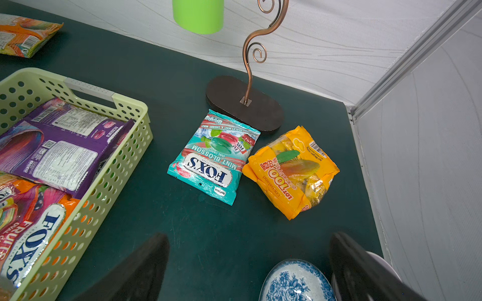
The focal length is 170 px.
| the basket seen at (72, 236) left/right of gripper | Left. |
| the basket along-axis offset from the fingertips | 8.0 centimetres. |
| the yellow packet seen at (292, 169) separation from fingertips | 26.8 centimetres. |
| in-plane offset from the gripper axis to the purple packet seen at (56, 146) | 29.7 centimetres to the left / 2.9 centimetres down. |
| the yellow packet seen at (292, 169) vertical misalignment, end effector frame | 10.7 centimetres down. |
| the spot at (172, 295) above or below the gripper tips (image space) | Below. |
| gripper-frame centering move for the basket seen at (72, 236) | 22.3 centimetres to the left / 10.4 centimetres down. |
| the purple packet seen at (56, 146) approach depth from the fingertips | 16.8 centimetres. |
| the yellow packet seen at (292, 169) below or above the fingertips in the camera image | Above. |
